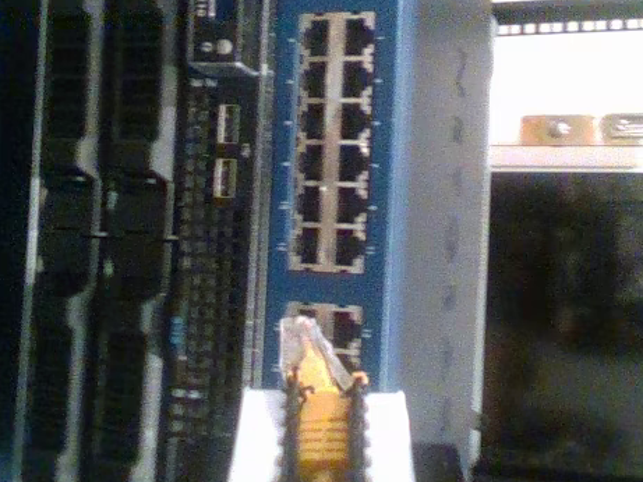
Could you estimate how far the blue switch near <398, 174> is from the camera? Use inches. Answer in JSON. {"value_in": 11.4}
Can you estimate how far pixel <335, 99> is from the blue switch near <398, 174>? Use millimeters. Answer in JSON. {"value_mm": 34}
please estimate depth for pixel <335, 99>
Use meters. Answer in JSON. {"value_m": 0.290}
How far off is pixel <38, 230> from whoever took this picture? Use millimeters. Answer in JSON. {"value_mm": 315}
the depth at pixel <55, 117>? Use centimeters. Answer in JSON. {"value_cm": 31.1}
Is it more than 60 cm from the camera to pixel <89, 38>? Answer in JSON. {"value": false}
